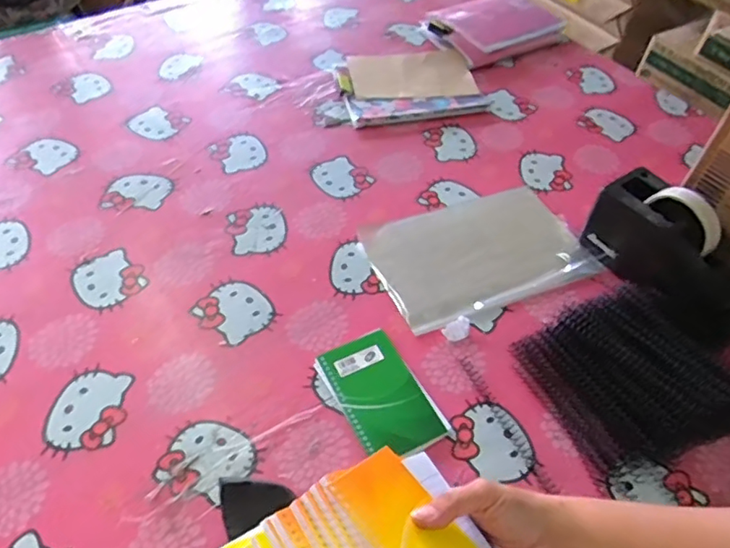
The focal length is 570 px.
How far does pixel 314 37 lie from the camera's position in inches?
40.09

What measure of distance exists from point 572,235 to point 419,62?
15.11 inches

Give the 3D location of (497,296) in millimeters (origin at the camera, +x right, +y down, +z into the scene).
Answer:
(153, 25, 651)

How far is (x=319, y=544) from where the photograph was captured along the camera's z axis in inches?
15.00

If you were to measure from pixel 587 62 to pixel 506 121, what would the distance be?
22.1cm

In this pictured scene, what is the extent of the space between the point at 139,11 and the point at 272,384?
2.681 feet

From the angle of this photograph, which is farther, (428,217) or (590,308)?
(428,217)

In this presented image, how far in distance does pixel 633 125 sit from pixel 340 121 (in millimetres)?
449

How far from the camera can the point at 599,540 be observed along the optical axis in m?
0.377

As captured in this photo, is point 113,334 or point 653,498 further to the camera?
point 113,334

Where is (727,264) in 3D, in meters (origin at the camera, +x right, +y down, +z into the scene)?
(0.371, -0.009, 0.579)

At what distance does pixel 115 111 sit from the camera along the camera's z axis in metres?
0.857

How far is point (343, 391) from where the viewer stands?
56.7 centimetres

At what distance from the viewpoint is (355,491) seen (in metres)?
0.369

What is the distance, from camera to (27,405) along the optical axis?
54.7 cm

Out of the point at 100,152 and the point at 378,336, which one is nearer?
the point at 378,336

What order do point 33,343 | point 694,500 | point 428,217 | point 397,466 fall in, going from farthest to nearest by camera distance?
point 428,217, point 33,343, point 694,500, point 397,466

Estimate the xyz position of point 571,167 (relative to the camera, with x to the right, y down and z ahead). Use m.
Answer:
(0.294, -0.152, 0.807)

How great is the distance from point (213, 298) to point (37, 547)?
27.9 cm

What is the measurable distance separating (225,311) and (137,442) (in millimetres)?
161

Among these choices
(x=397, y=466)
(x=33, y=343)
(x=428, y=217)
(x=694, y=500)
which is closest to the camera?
(x=397, y=466)

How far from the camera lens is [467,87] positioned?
0.917 metres

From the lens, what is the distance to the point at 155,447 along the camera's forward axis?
0.526 meters
